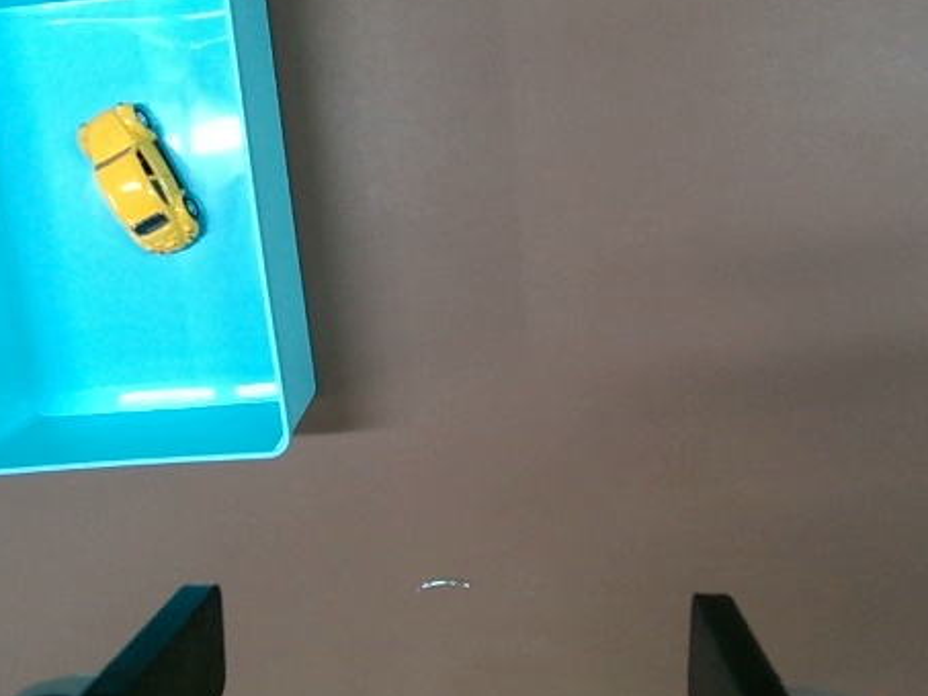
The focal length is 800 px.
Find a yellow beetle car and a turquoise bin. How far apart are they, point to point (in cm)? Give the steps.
Yellow beetle car: at (140, 185), depth: about 54.1 cm
Turquoise bin: at (66, 349), depth: about 60.3 cm
Offset across the image: about 14.2 cm
Depth offset = 60.3 - 54.1 = 6.2 cm
Total distance = sqrt(offset across the image^2 + depth offset^2) = sqrt(14.2^2 + 6.2^2) = 15.5 cm
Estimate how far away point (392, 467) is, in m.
0.614
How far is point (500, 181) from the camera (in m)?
0.567
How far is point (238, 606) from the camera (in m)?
0.643
